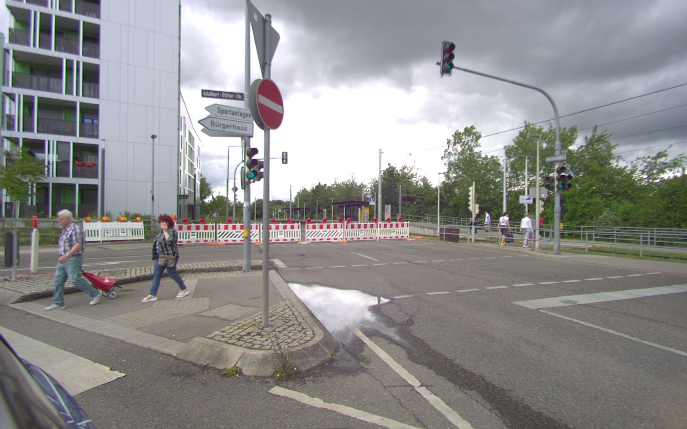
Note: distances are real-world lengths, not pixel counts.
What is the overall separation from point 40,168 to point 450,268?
24930 mm

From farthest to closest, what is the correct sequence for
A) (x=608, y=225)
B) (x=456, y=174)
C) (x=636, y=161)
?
1. (x=456, y=174)
2. (x=636, y=161)
3. (x=608, y=225)

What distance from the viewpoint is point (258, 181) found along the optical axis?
368 inches

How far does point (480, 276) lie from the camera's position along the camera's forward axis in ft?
28.6

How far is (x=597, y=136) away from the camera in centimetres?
3416

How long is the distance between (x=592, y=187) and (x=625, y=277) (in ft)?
86.0

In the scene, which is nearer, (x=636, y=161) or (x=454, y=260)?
(x=454, y=260)

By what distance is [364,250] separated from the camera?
16.3 metres

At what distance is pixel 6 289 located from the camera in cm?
700

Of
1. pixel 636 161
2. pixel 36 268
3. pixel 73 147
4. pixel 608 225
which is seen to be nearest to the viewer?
pixel 36 268

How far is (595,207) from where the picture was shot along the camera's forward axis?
28773 mm

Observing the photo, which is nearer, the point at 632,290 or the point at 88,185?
the point at 632,290

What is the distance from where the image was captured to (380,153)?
31178mm

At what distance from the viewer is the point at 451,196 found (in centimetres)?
4539

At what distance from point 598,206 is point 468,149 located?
21.9 meters

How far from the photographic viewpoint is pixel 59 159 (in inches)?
970

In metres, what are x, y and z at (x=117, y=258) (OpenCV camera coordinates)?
(-8.07, 1.62, 13.08)

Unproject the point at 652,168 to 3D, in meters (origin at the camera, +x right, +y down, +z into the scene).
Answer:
(27.39, -3.77, 31.08)

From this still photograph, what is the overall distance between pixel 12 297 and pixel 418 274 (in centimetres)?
839

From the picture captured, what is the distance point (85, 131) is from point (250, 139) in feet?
74.6

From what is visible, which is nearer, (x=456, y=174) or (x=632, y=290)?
(x=632, y=290)

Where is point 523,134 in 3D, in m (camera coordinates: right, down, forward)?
(18.55, -7.63, 35.72)

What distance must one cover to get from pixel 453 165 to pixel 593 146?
1473 cm
